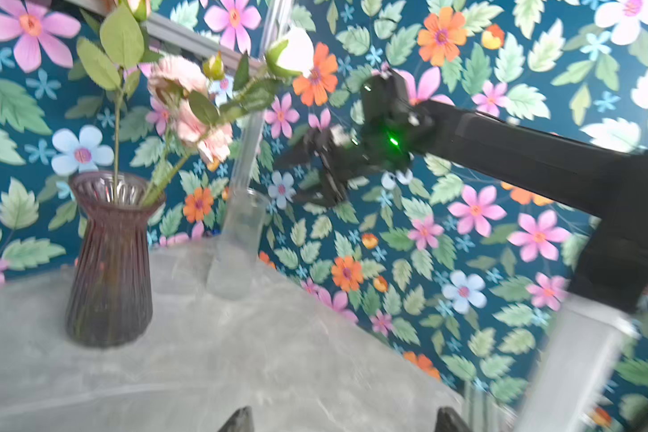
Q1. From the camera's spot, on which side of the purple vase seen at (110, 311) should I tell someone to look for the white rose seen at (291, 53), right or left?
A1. right

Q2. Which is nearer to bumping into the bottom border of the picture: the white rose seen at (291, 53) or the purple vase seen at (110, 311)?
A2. the purple vase

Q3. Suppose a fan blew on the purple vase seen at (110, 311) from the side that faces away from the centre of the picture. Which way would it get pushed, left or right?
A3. right

